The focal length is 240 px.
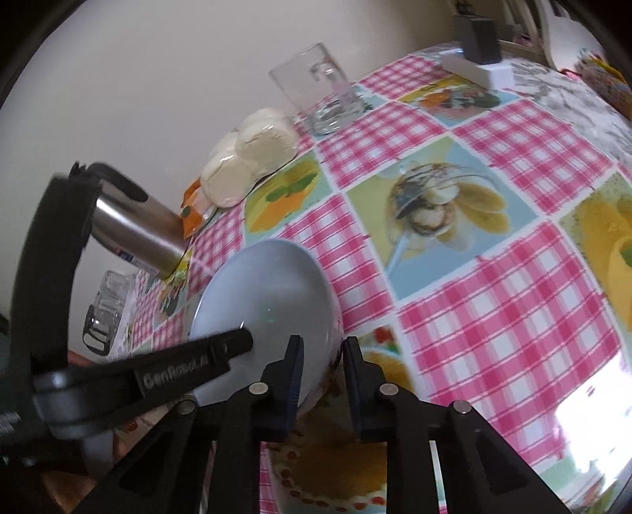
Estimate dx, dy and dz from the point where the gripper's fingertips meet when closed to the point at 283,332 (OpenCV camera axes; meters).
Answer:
(-0.025, -0.002, 0.024)

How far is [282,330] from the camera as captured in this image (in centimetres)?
15.4

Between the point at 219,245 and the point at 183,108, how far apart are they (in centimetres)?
31.9

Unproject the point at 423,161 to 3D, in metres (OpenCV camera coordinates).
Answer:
(0.087, -0.098, 0.174)

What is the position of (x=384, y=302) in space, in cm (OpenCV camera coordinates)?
(4.0, 1.5, 14.8)

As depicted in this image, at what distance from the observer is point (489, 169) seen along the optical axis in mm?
137

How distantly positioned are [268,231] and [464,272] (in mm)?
191

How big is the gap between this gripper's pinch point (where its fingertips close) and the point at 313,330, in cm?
1.4

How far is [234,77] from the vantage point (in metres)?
0.315

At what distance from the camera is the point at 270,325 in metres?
0.160

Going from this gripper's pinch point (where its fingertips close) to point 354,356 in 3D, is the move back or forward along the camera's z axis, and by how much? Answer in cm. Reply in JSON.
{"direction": "back", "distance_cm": 3.0}

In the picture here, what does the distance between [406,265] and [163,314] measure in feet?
1.188

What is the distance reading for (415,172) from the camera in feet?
0.573

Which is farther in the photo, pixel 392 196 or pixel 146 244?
pixel 146 244

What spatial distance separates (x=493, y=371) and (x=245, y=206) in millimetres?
315

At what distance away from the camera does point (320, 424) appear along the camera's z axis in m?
0.134

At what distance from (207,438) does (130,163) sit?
0.580 metres

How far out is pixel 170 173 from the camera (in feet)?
1.392

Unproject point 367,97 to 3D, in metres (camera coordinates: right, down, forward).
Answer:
(0.070, -0.266, 0.278)

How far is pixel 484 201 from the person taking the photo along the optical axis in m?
0.132

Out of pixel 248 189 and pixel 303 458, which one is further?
pixel 248 189

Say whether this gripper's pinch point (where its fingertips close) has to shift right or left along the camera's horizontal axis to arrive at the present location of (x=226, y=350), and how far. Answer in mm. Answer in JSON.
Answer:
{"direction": "left", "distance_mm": 56}

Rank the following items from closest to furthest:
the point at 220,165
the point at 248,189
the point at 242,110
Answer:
1. the point at 220,165
2. the point at 248,189
3. the point at 242,110

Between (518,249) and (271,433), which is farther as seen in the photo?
(518,249)

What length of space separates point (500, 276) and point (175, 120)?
1.808 feet

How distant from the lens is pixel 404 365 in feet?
0.408

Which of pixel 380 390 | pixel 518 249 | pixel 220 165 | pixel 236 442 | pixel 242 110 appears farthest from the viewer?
pixel 242 110
